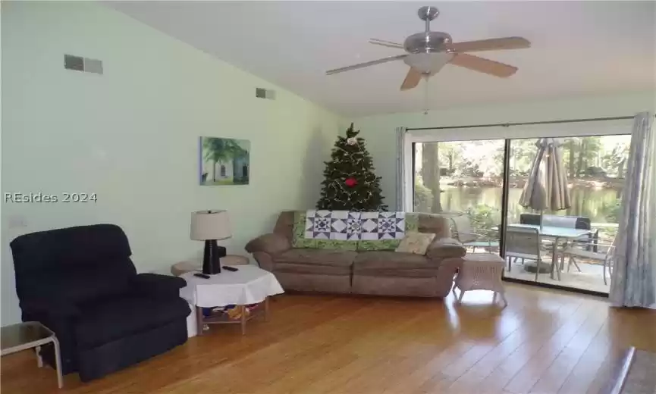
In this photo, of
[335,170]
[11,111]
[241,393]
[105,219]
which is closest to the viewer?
[241,393]

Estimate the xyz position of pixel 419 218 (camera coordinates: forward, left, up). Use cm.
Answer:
(553, -113, -27)

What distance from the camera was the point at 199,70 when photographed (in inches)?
193

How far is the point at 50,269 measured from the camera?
3.36 meters

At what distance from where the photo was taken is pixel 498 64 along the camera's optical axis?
9.53ft

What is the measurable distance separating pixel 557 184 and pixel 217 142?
4158 mm

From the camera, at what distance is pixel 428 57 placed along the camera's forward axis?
2.75 m

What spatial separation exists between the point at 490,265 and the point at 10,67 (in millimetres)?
4718

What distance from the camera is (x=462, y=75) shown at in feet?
15.9

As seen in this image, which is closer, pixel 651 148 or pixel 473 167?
pixel 651 148

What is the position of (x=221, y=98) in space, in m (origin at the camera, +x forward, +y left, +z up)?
(5.16, 1.22, 1.13)

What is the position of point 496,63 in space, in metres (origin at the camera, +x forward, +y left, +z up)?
(2.92, -1.10, 0.87)

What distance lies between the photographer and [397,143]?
6.37 m

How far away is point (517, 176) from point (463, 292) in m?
1.85

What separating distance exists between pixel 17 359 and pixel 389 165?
4.92 meters

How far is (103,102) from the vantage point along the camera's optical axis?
4.12m

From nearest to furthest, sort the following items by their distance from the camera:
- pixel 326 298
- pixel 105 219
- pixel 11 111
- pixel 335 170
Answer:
pixel 11 111 < pixel 105 219 < pixel 326 298 < pixel 335 170

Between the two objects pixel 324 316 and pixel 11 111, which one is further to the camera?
pixel 324 316

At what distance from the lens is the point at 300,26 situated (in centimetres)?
400

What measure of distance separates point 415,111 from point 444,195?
4.16 feet

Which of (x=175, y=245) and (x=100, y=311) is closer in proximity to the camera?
(x=100, y=311)

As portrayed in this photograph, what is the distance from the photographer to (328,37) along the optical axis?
13.6ft

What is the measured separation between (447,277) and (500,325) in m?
0.78
